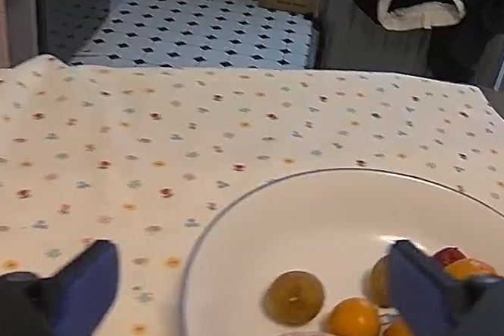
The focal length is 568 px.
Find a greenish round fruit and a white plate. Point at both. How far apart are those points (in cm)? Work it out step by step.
Greenish round fruit: pixel (296, 296), depth ~ 25.4 cm
White plate: pixel (321, 217), depth ~ 30.5 cm
Offset across the image ~ 3.4 cm
Depth offset = 30.5 - 25.4 = 5.1 cm
Straight-line distance = sqrt(offset across the image**2 + depth offset**2) = sqrt(3.4**2 + 5.1**2) = 6.1 cm
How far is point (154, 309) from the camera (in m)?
0.267
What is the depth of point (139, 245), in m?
0.301
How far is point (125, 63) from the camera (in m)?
1.931
